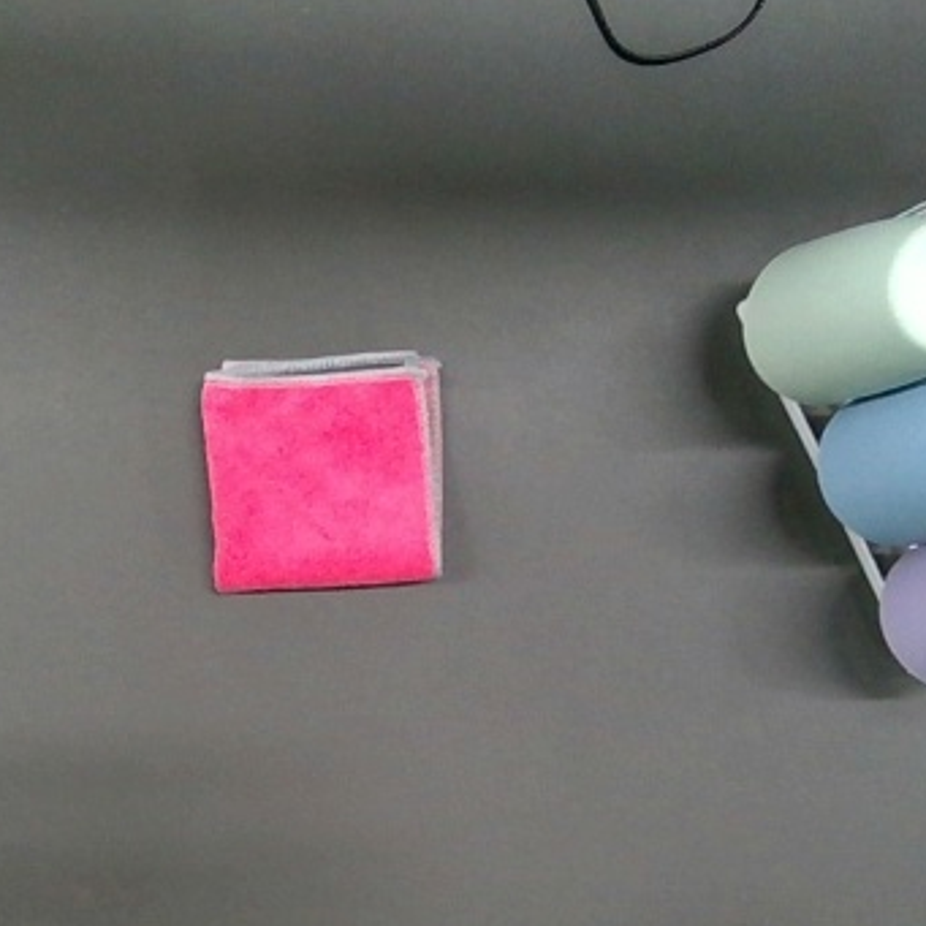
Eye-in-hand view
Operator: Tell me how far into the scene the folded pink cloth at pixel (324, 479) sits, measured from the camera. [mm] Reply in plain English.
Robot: Seen from the camera, the folded pink cloth at pixel (324, 479) lies at a depth of 555 mm.
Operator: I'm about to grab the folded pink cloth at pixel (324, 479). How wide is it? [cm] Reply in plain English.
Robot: The span of the folded pink cloth at pixel (324, 479) from edge to edge is 12 cm.
